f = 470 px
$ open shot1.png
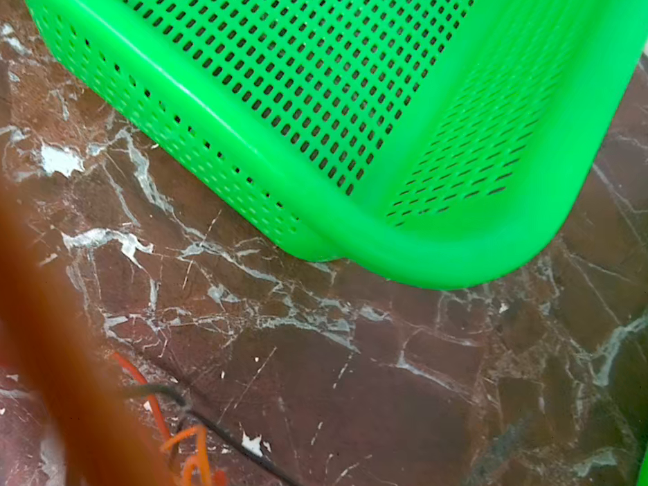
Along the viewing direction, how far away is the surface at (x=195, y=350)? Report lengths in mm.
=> 209
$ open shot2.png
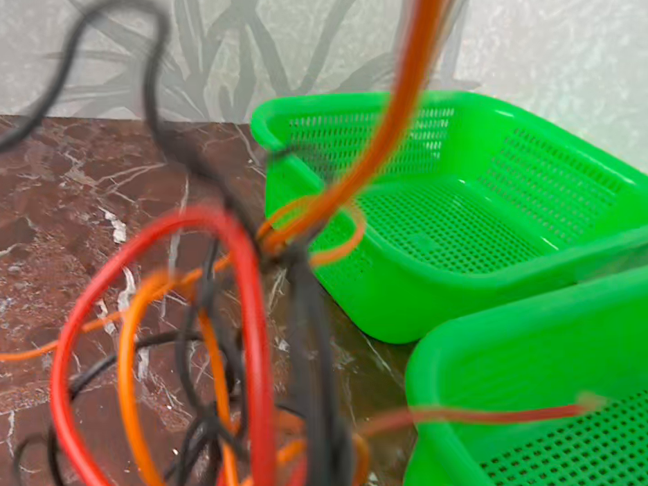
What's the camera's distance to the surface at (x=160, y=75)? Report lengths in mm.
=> 632
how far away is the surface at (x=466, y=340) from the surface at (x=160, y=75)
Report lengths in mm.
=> 531
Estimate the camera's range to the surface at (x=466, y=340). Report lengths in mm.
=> 283
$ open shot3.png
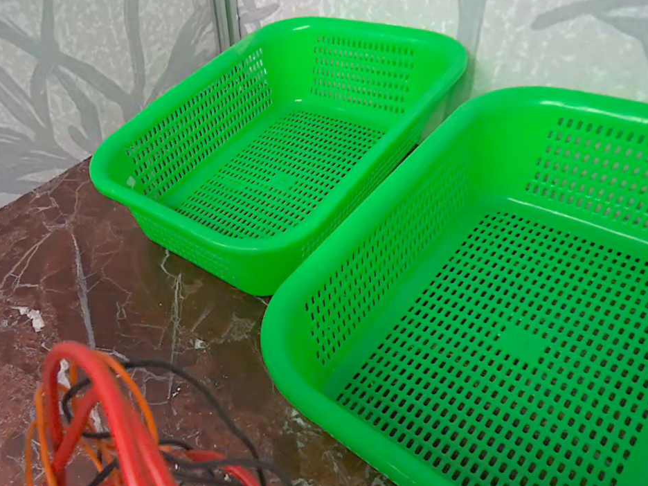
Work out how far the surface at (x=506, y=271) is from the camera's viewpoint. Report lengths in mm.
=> 470
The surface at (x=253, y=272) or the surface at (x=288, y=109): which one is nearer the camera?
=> surface at (x=253, y=272)
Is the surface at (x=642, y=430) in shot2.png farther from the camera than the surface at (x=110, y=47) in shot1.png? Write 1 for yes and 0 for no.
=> 1
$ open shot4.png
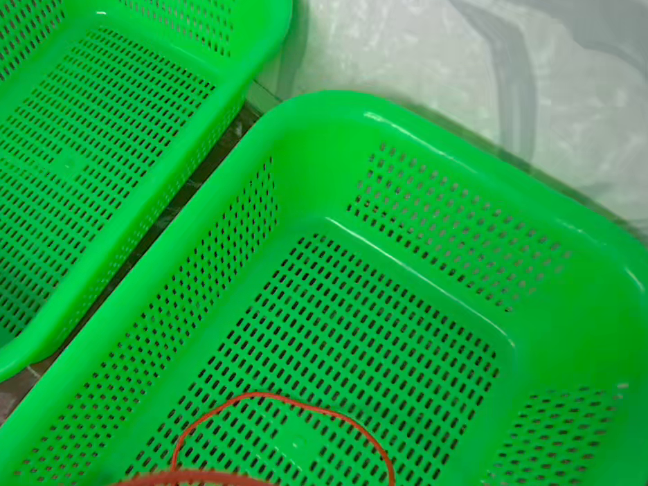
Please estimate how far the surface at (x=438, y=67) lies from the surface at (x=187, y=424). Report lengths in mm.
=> 284
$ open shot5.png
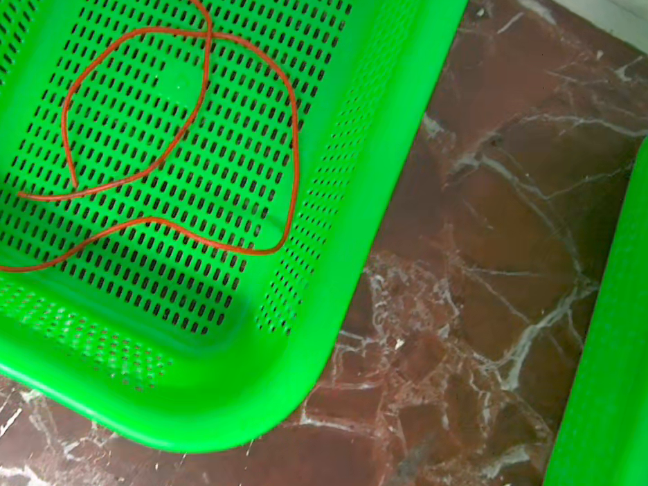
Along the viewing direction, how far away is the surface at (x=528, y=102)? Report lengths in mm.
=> 363
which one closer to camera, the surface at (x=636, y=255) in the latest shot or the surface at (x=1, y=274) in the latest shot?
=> surface at (x=1, y=274) in the latest shot
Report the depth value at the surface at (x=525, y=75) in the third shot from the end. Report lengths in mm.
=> 560
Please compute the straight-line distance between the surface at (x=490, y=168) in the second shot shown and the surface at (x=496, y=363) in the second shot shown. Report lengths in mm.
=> 386
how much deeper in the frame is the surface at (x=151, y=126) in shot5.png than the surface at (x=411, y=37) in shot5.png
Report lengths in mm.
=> 50
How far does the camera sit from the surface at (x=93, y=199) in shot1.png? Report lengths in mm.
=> 209
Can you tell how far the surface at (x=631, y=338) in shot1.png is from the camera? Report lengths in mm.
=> 333
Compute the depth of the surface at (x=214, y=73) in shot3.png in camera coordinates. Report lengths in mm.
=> 581
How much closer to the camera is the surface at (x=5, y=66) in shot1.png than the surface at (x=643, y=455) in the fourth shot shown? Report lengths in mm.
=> 51
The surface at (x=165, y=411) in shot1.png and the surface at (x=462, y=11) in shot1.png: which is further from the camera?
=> surface at (x=462, y=11) in shot1.png
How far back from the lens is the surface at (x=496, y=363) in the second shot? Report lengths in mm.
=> 315
